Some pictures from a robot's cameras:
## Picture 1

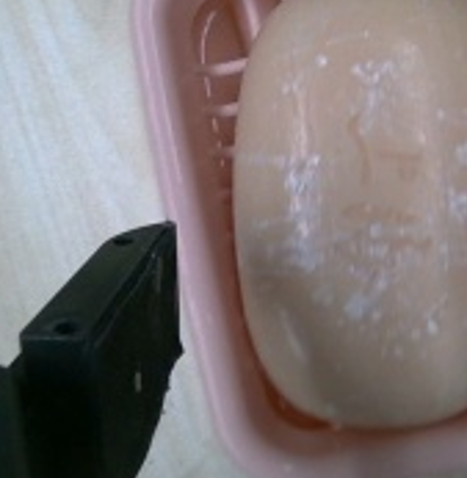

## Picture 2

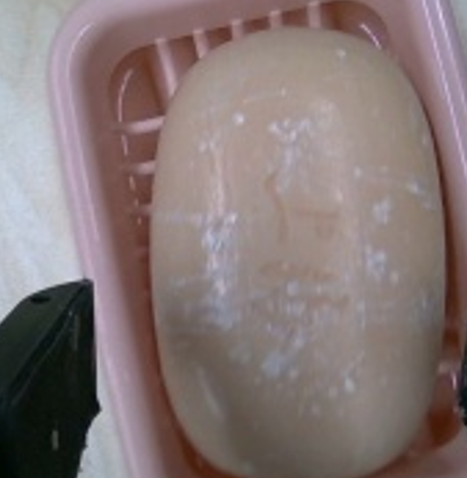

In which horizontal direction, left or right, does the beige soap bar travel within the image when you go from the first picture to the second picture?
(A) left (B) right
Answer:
(A)
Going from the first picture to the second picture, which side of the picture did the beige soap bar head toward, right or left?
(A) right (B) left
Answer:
(B)
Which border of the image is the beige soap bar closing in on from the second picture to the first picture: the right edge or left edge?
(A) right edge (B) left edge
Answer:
(A)
